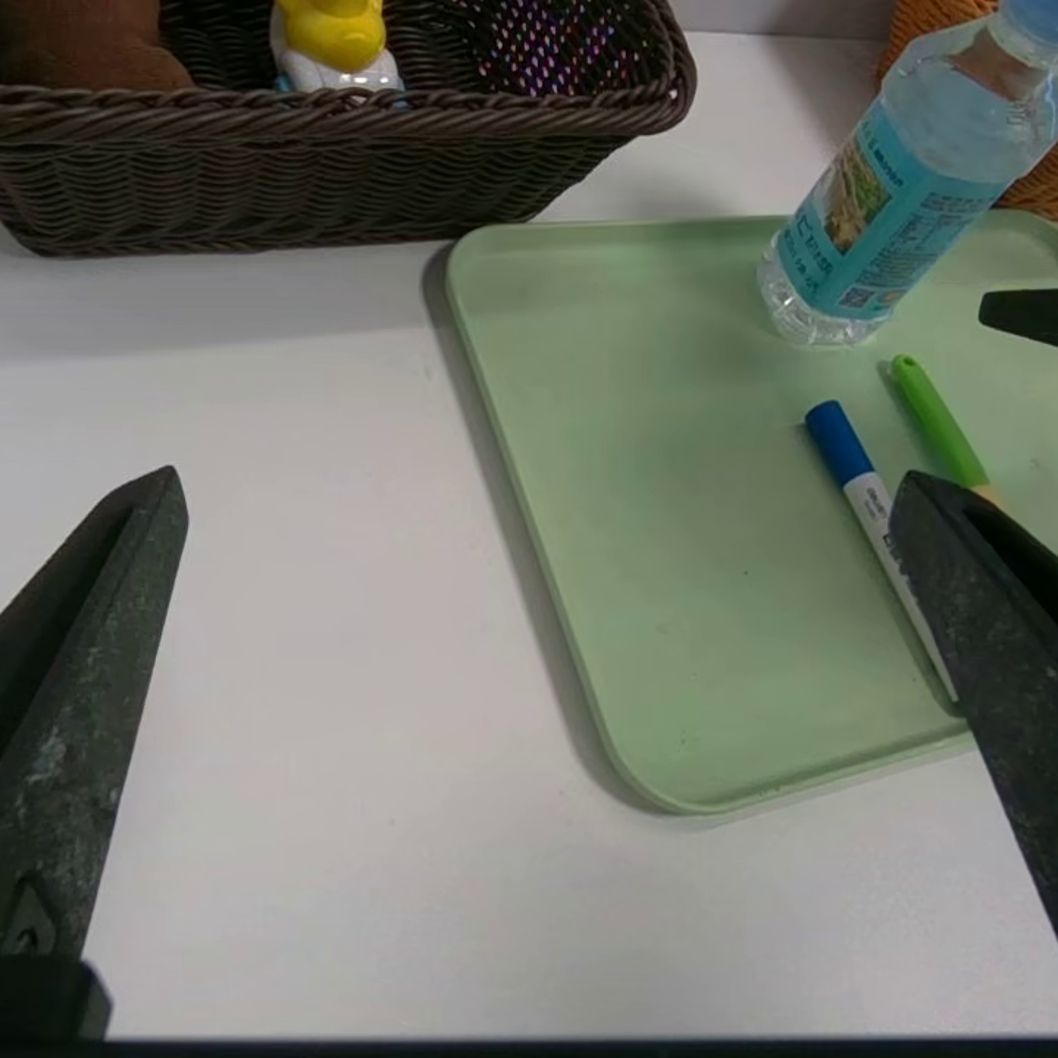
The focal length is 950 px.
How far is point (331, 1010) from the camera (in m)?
0.278
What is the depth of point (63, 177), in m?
0.328
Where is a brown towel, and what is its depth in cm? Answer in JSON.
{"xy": [43, 60], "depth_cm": 33.9}
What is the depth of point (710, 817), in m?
0.334
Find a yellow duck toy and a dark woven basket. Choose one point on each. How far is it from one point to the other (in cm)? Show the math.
Yellow duck toy: at (324, 46), depth ≈ 39.3 cm
Dark woven basket: at (219, 166), depth ≈ 33.7 cm
Gap in the image plane ≈ 7.7 cm
Depth gap = 39.3 - 33.7 = 5.6 cm
Total distance = √(gap in the image plane² + depth gap²) = √(7.7² + 5.6²) = 9.5 cm
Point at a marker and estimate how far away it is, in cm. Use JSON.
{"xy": [833, 435], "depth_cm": 41.3}
